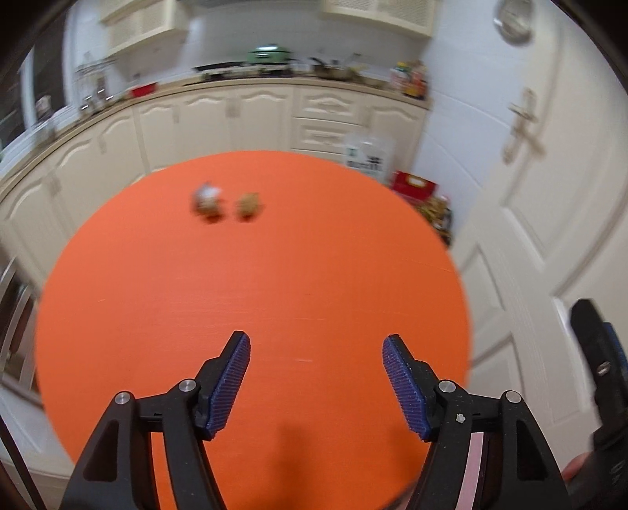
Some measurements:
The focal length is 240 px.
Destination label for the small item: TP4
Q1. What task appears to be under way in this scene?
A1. Possibly picking up small tabletop items.

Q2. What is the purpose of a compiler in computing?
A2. A compiler translates source code into a lower-level form, such as machine code, that a computer can execute.

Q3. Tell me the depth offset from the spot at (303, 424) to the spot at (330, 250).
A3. ~12.2 cm

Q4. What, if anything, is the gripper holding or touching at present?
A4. The gripper is open and is not holding anything.

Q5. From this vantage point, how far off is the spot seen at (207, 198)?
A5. ~29.5 cm

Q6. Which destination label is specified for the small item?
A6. TP4

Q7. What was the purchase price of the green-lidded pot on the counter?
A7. The photo cannot show that.

